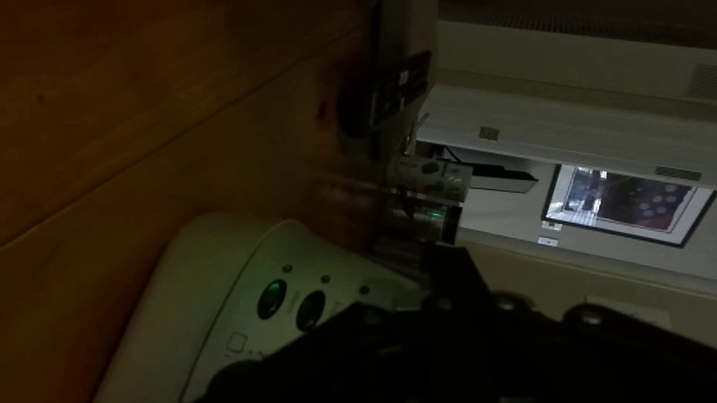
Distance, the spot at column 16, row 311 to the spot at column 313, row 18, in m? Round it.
0.23 m
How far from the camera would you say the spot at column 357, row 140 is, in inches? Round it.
18 in
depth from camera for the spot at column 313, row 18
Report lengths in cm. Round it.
32 cm
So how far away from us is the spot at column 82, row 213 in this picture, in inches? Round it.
7 in
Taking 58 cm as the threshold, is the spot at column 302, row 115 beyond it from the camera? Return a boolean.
false
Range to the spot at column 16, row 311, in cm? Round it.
16 cm
